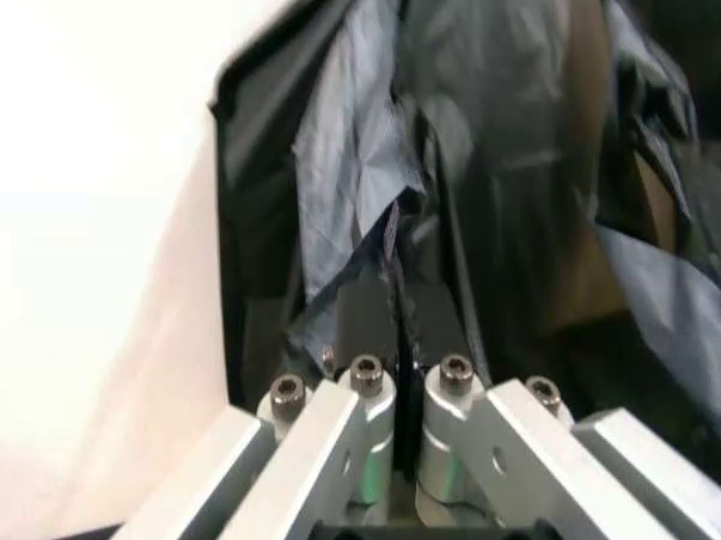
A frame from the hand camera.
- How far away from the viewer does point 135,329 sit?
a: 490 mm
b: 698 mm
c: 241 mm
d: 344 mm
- d: 344 mm
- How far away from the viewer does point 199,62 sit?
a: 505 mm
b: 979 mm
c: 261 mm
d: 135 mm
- c: 261 mm
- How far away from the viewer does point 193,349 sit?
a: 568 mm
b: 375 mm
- b: 375 mm
